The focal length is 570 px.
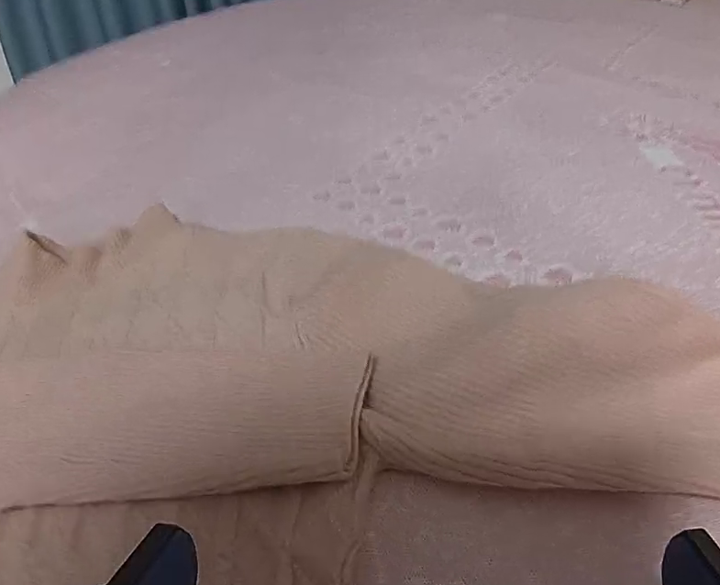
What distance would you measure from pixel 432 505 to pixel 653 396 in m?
0.100

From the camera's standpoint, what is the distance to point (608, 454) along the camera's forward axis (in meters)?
0.191

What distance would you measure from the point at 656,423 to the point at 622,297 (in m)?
0.052

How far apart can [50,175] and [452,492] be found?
570 millimetres

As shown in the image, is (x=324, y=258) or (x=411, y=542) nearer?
(x=411, y=542)

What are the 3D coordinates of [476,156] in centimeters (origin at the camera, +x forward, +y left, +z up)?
(40.7, -8.4, 10.3)

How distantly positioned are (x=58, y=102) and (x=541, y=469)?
1.018 m

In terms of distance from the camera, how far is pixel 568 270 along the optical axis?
0.287 meters

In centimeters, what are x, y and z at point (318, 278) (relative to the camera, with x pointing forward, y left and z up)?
(29.3, 2.1, 0.8)

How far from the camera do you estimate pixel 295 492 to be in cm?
19.7

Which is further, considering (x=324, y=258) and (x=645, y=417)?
(x=324, y=258)

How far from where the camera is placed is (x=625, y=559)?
15.9cm

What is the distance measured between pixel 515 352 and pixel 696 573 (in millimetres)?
140

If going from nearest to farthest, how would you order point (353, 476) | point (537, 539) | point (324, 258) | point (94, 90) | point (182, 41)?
point (537, 539) < point (353, 476) < point (324, 258) < point (94, 90) < point (182, 41)

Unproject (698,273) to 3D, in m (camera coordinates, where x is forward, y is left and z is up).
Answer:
(0.272, -0.184, 0.016)

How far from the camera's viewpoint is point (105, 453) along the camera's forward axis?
0.734 feet

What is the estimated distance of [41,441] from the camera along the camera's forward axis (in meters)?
0.236

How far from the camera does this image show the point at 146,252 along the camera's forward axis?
0.347 meters

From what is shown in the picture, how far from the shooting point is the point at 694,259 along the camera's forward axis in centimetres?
28.2

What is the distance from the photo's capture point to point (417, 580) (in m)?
0.169

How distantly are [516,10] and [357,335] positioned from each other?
32.30 inches

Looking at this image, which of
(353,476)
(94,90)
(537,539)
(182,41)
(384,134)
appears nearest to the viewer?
(537,539)
